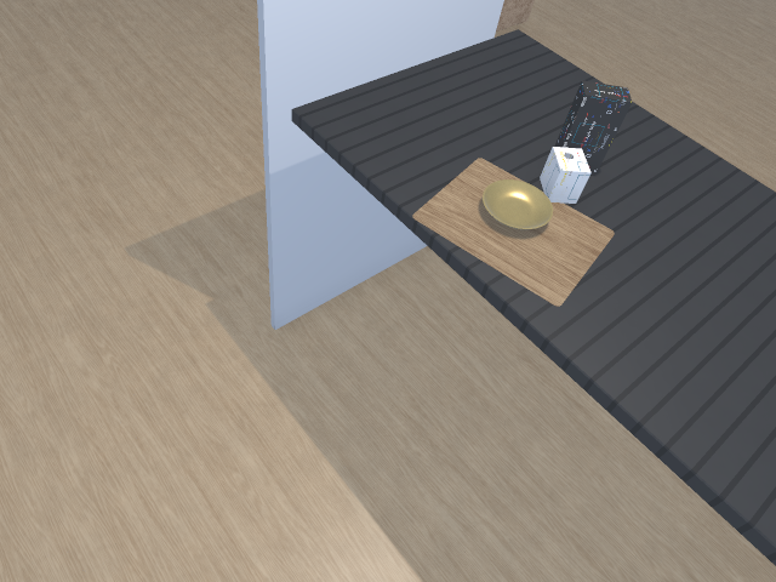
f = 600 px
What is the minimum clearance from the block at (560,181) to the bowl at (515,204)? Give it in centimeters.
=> Around 1.4 centimeters.
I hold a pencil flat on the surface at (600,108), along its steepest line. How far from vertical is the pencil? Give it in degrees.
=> Around 0 degrees.
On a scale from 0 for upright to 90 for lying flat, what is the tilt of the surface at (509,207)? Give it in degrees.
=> Around 90 degrees.
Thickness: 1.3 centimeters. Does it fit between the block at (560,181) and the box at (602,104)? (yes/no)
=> Yes.
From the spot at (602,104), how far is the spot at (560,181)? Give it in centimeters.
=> Around 14.3 centimeters.
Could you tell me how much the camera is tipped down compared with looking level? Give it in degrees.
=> Around 50 degrees.
